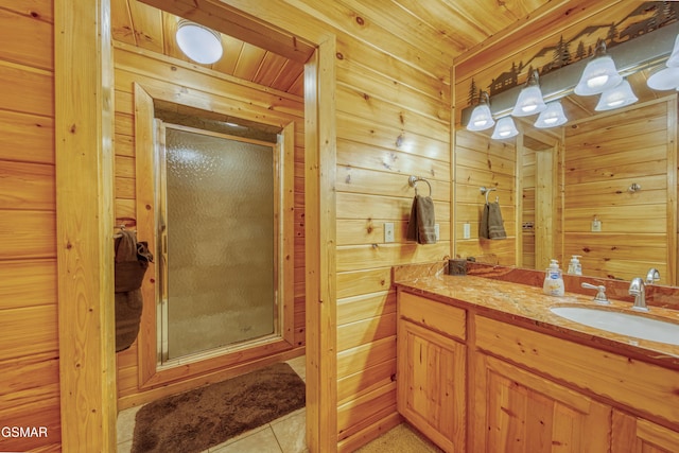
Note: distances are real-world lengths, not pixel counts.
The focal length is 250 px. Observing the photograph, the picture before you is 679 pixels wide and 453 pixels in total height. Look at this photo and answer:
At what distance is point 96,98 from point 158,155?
3.66ft

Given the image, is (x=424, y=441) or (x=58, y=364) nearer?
(x=58, y=364)

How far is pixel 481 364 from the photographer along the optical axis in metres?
1.12

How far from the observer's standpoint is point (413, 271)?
5.22 ft

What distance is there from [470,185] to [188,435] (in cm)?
240

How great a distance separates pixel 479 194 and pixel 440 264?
0.57 metres

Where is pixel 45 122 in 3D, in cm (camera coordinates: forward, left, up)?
(77, 90, 32)

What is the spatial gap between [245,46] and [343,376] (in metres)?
2.14

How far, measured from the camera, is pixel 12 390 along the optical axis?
0.75 meters

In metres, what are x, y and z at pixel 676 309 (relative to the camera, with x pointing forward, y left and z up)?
(1.02, -1.38, -0.34)

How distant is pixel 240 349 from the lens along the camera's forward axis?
82.1 inches

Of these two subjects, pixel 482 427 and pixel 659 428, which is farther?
pixel 482 427

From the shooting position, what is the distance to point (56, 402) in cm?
79

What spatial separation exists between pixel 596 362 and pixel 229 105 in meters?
2.49

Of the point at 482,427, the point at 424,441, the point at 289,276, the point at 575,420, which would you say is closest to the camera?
the point at 575,420

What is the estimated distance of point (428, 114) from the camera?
1706 millimetres

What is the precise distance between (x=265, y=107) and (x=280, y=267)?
1.41 metres

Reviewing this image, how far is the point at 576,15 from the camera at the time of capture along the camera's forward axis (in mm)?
1308

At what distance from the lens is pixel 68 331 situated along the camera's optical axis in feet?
2.56

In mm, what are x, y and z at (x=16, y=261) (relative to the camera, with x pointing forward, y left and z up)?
(745, 961, -104)

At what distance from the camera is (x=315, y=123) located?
126cm

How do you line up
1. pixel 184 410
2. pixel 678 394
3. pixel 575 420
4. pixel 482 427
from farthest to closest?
1. pixel 184 410
2. pixel 482 427
3. pixel 575 420
4. pixel 678 394
